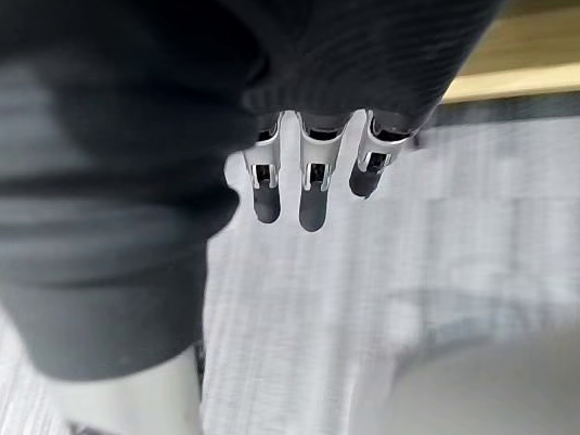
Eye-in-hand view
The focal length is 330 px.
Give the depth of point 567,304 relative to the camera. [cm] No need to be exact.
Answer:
46 cm
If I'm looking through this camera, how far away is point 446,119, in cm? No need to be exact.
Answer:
61 cm
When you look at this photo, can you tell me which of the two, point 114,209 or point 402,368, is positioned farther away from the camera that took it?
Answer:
point 402,368
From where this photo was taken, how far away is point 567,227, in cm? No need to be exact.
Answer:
49 cm
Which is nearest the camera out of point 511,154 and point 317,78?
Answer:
point 317,78
